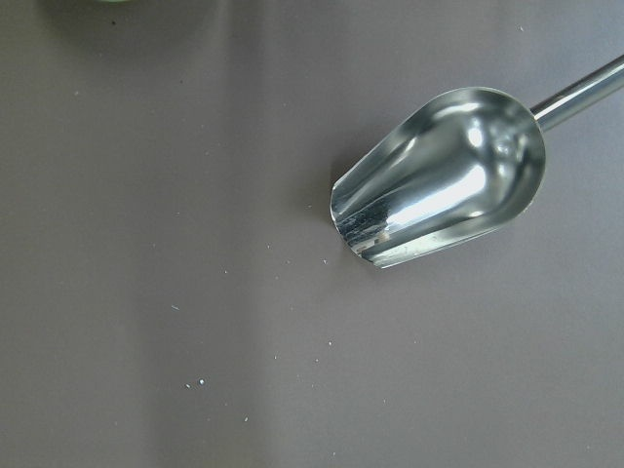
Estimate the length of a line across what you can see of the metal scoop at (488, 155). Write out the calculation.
Physical size ≈ 9.5 cm
Edges: (441, 94), (528, 206)
Apparent size = √((528 − 441)² + (206 − 94)²) = 142 px
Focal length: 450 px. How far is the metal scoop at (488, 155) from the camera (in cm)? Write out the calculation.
Depth = focal length × physical size ÷ apparent size = 450 × 9.5 ÷ 142 = 30.1 cm
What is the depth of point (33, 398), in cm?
34.5
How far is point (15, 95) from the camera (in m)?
0.332
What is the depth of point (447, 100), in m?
0.303
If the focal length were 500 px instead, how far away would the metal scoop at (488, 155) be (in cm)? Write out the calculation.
Depth = focal length × physical size ÷ apparent size = 500 × 9.5 ÷ 142 = 33.5 cm
